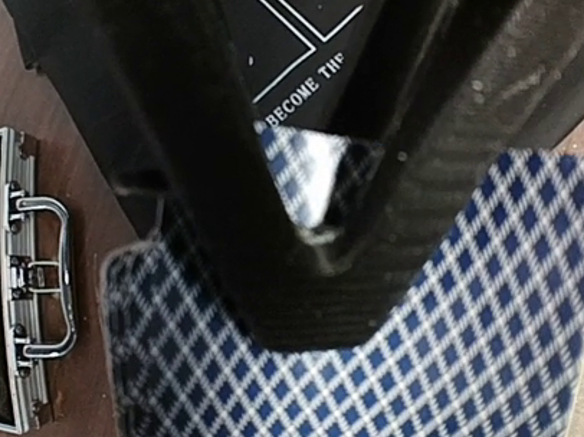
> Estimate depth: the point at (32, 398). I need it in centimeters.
27.9 cm
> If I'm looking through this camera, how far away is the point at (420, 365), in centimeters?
5.5 cm
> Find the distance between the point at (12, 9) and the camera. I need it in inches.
12.8 in
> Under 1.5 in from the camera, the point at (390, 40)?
no
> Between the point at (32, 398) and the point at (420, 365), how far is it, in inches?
12.3 in
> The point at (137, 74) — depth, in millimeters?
37 mm
